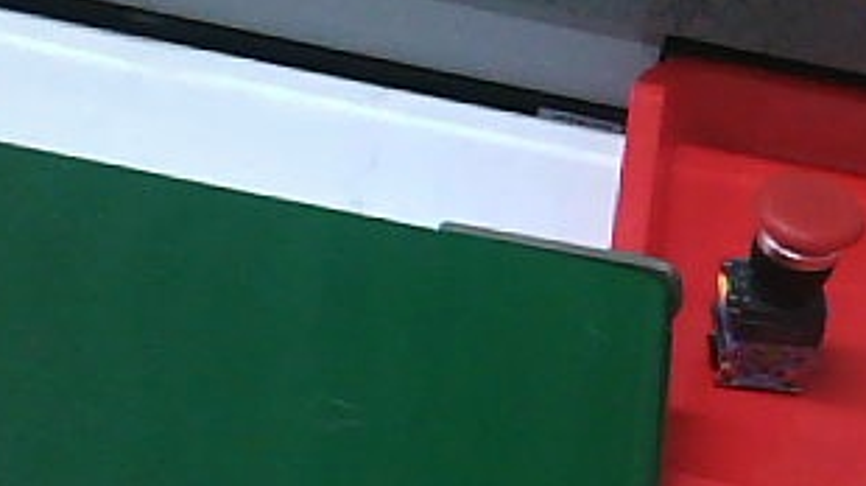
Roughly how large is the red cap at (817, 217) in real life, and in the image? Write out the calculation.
Actual size ≈ 3.5 cm
Endpoints: (761, 217), (864, 217)
Apparent size = 864 − 761 = 103 px
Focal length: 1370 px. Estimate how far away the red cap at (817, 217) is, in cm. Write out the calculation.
Distance from the camera = focal length × actual size ÷ apparent size = 1370 × 3.5 ÷ 103 = 46.6 cm
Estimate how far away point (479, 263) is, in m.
0.425
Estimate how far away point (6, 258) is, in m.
0.400
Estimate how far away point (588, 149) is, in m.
0.603
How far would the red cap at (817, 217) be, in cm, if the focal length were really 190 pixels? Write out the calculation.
Distance from the camera = focal length × actual size ÷ apparent size = 190 × 3.5 ÷ 103 = 6.5 cm
